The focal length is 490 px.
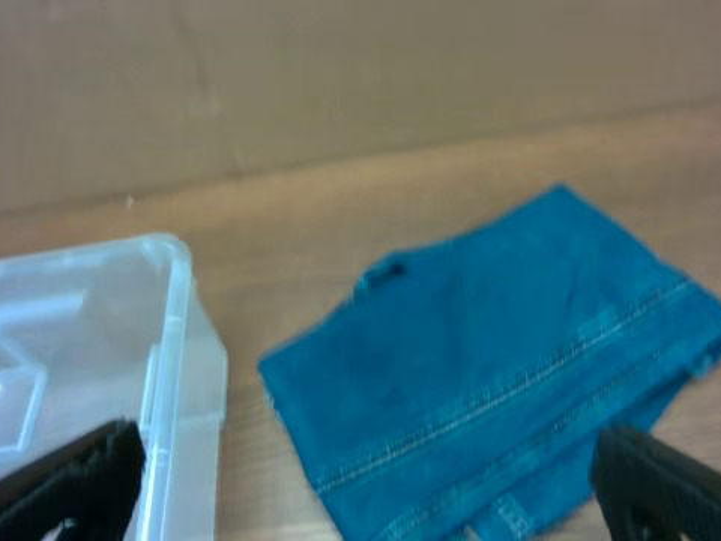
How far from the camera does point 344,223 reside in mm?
505

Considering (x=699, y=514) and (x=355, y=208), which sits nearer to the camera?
(x=699, y=514)

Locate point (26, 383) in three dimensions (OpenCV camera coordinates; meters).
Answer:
(-0.302, 0.103, 0.441)

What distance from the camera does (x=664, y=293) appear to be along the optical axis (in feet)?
1.119

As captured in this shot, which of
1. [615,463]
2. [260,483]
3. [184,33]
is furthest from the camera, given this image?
[184,33]

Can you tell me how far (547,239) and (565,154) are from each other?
0.185 metres

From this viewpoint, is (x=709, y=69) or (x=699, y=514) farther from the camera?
(x=709, y=69)

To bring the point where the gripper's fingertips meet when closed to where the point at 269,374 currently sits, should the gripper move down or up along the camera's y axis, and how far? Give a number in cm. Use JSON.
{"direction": "down", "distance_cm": 3.5}

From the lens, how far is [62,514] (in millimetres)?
72

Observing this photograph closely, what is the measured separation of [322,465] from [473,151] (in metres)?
0.377

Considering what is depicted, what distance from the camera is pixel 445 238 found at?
478mm

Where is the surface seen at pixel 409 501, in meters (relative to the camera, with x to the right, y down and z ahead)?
(0.030, 0.144, 0.302)

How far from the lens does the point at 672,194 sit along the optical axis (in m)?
0.471

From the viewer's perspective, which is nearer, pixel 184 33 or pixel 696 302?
pixel 696 302

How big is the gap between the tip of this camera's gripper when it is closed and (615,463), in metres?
0.046

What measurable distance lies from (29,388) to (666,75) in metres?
0.712

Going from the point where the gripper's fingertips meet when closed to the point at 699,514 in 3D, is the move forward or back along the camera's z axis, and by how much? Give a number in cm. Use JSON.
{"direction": "back", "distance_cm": 2.9}

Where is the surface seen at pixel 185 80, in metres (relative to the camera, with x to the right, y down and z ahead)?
(-0.171, -0.185, 0.475)

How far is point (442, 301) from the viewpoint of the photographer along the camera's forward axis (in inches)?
14.64

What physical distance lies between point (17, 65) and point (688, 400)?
63.8cm

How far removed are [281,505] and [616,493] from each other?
0.322m

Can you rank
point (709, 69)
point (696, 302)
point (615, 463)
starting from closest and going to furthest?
point (615, 463) < point (696, 302) < point (709, 69)

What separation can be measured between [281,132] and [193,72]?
0.106 m

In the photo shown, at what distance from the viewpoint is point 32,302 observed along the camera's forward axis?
362 millimetres

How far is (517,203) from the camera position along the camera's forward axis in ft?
1.610

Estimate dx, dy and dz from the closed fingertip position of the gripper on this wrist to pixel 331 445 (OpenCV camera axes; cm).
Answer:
(-2.0, 7.8, 21.9)

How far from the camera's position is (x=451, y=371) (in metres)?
0.346
